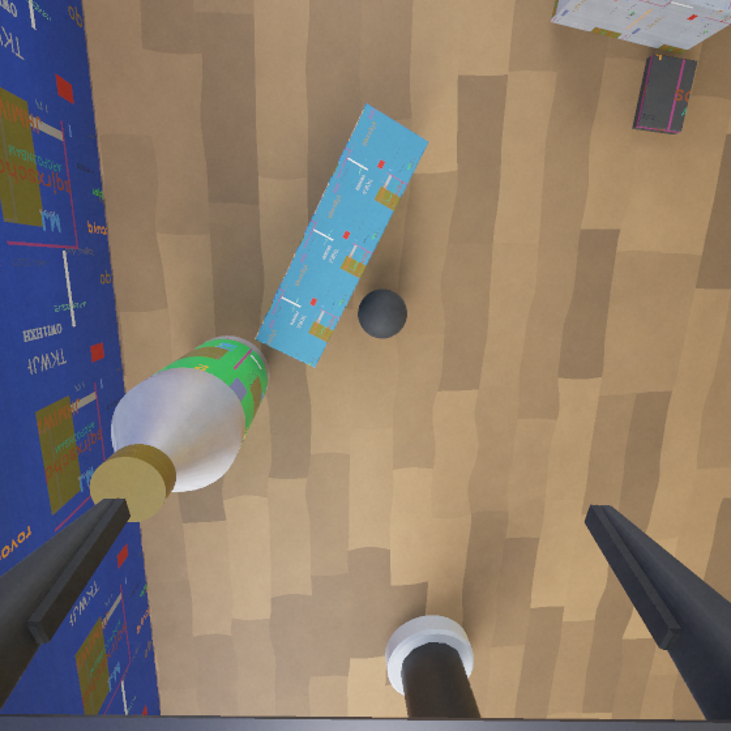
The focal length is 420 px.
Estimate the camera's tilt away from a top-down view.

14°

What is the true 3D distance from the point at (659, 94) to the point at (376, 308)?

0.28 meters

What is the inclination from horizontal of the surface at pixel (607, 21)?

90°

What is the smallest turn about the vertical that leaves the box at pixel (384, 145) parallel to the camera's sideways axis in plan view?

62°

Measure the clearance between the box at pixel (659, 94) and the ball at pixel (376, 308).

0.23 meters

